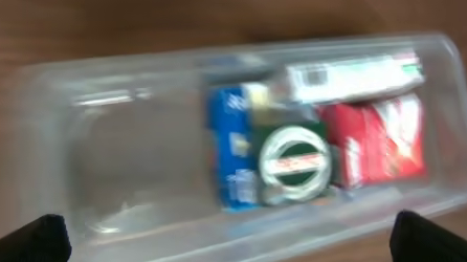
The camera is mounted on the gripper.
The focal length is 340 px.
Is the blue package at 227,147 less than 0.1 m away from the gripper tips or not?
No.

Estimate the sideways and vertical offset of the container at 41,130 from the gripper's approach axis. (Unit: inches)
5.5 in to the left and 2.3 in down.

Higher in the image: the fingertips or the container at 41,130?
The container at 41,130.

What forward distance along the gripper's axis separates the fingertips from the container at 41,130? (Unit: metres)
0.159 m.

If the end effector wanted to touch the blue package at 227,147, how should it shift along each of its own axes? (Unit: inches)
0.2 in to the right, 3.0 in down and 6.4 in forward.

